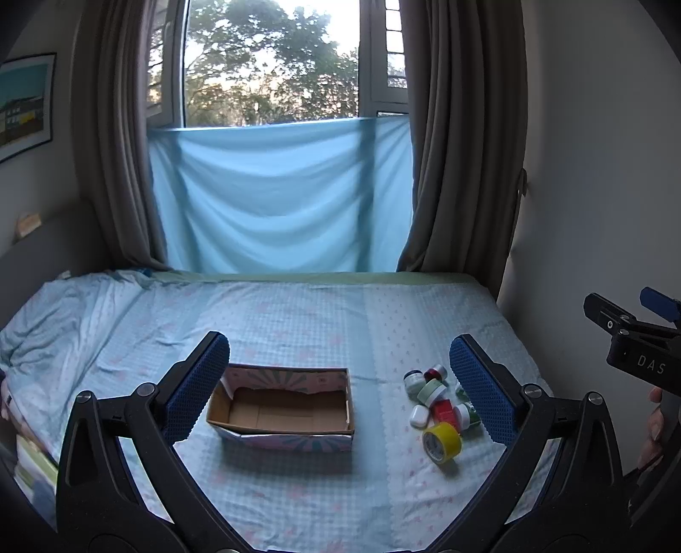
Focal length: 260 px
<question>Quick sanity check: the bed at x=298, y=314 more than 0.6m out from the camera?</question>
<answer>Yes.</answer>
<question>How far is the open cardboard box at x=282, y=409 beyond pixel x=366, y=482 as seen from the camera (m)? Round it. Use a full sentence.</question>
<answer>Along the optical axis, the open cardboard box at x=282, y=409 is offset behind pixel x=366, y=482 by 0.16m.</answer>
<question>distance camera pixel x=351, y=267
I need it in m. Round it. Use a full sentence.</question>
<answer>From the look of it, pixel x=351, y=267 is 1.29m from the camera.</answer>
